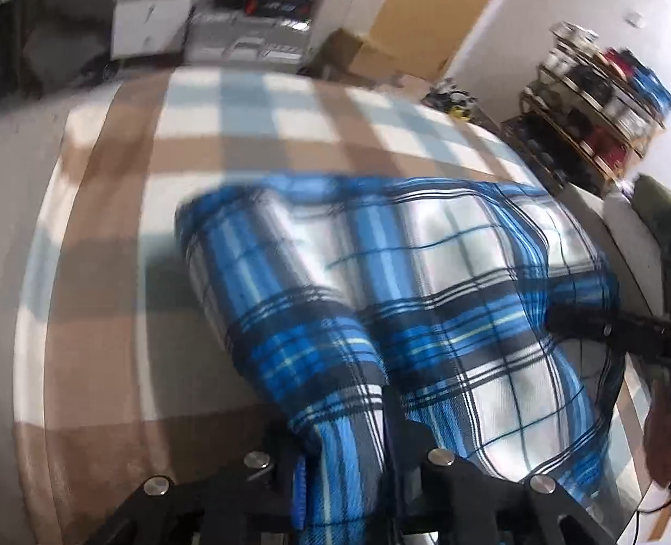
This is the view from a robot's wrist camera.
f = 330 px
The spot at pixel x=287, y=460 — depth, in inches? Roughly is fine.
Around 3 inches.
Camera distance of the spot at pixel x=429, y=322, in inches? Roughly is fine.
Approximately 6 inches.
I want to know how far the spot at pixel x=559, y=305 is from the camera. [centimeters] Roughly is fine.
About 18 centimeters.
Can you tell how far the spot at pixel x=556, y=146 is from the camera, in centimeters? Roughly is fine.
Around 130 centimeters.
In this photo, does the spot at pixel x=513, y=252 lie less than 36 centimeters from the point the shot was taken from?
yes
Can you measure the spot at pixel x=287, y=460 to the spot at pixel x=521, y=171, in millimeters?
About 574 millimeters, straight-line.
